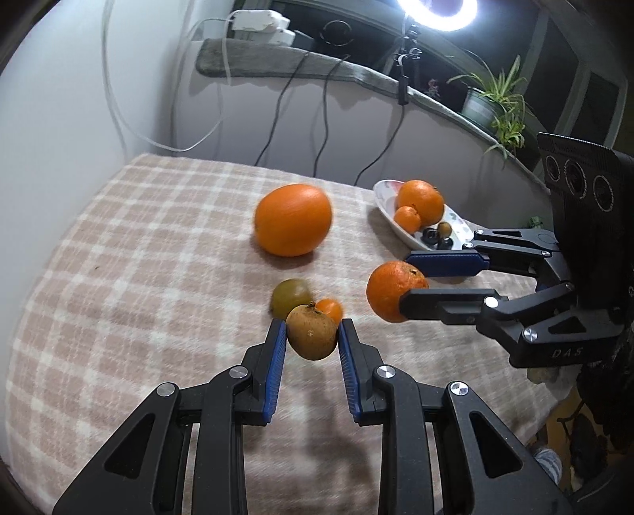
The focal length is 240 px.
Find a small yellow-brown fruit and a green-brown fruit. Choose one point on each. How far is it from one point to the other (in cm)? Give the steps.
Small yellow-brown fruit: at (311, 332), depth ≈ 11.2 cm
Green-brown fruit: at (289, 296), depth ≈ 17.0 cm
Gap across the image ≈ 1.8 cm
Depth gap = 17.0 - 11.2 = 5.8 cm
Distance = √(gap across the image² + depth gap²) = √(1.8² + 5.8²) = 6.1 cm
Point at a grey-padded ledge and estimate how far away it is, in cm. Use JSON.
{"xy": [277, 59], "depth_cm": 33.0}
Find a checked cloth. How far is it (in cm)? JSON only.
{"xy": [138, 258], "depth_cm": 17.3}
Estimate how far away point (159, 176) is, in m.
0.258
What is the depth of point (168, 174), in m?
0.265
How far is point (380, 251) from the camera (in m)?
0.271
